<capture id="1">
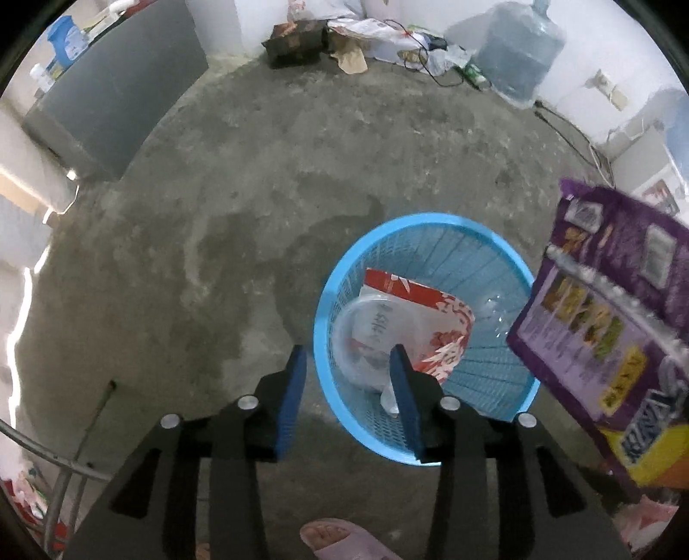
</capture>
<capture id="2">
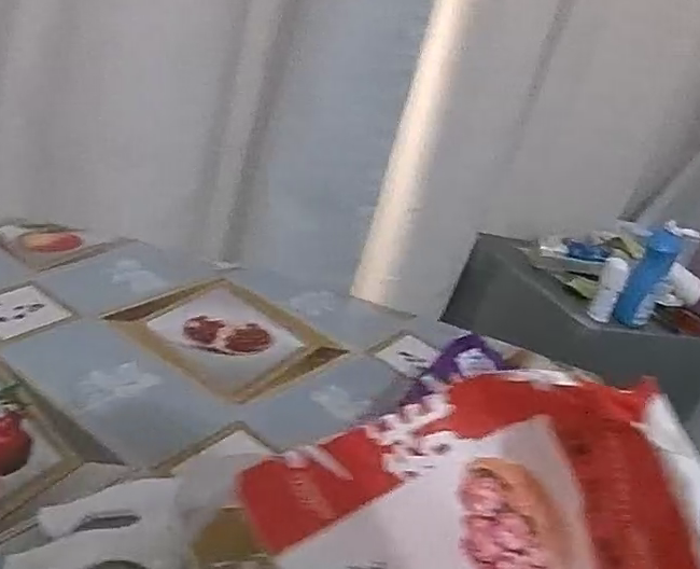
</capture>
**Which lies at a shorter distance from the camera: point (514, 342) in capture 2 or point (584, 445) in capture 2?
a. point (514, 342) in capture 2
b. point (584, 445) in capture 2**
b

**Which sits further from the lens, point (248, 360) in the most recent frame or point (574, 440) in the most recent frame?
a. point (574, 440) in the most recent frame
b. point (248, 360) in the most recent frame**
b

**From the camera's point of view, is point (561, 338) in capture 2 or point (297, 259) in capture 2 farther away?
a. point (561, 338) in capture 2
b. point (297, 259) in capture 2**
b

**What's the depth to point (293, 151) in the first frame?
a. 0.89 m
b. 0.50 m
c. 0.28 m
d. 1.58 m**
b

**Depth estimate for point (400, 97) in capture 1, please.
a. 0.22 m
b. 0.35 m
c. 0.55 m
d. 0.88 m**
c

